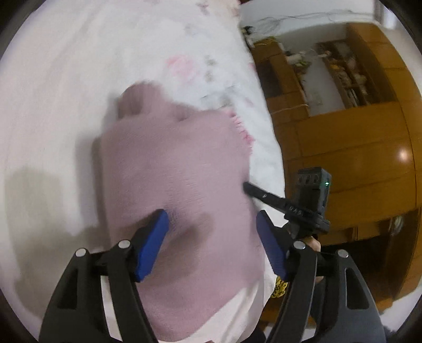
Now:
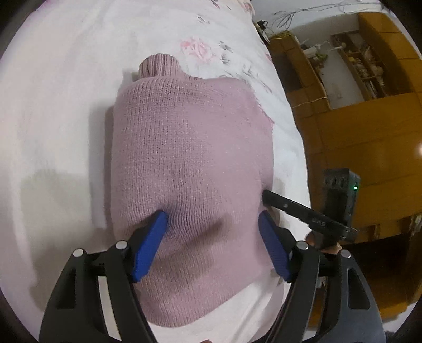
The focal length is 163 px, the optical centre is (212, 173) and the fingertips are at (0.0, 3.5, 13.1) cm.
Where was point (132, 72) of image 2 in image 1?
[116, 97]
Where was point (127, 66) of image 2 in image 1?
[112, 90]
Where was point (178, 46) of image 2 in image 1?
[164, 63]
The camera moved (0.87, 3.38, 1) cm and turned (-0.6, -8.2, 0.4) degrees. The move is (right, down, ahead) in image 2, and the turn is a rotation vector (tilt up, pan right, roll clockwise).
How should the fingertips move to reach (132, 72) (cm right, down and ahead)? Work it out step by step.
Match in image 1: (116, 97)
Lens distortion: too large to triangulate
Depth by eye ~ 14.4 cm
Right of the camera ~ -9.2 cm
Down from the camera ~ -11.7 cm
From the fingertips = (right, down, depth) - fingertips = (-9.2, -11.7, 14.4) - (0.0, 3.5, 13.1) = (-9.2, -15.2, 1.3) cm
Between the fingers? no
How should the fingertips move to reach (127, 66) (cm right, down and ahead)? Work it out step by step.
Match in image 1: (112, 90)
Lens distortion: too large to triangulate
Depth by eye ~ 14.0 cm
Right of the camera ~ -9.8 cm
Down from the camera ~ -12.5 cm
From the fingertips = (right, down, depth) - fingertips = (-9.8, -12.5, 14.0) - (0.0, 3.5, 13.1) = (-9.8, -16.0, 0.9) cm
Between the fingers? no
